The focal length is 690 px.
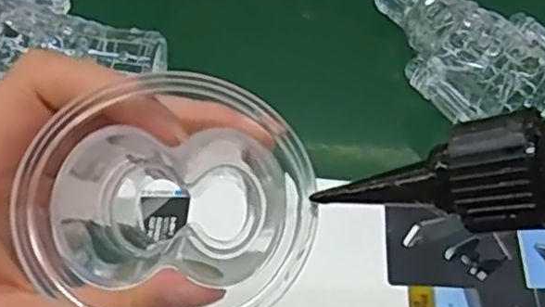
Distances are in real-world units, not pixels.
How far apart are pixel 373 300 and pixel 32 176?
1.038 ft

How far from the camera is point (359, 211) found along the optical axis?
0.484 m

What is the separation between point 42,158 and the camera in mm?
174

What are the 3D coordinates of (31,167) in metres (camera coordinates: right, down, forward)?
(-0.058, 0.003, 0.174)

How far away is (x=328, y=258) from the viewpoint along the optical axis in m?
0.462

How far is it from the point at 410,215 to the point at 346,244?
0.053 meters

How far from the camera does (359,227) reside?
48.1 centimetres

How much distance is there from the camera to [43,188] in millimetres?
176

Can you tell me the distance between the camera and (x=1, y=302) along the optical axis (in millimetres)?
190

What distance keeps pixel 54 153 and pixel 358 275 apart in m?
0.315

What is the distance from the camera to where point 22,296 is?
0.191 meters

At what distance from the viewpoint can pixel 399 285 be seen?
1.505 feet

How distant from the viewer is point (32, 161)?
17.3 cm

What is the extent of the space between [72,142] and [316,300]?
29.5 centimetres

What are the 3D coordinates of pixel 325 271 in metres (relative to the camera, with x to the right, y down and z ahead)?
(0.036, 0.078, 0.457)

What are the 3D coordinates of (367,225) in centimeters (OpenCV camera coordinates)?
(6.7, 5.1, 48.2)
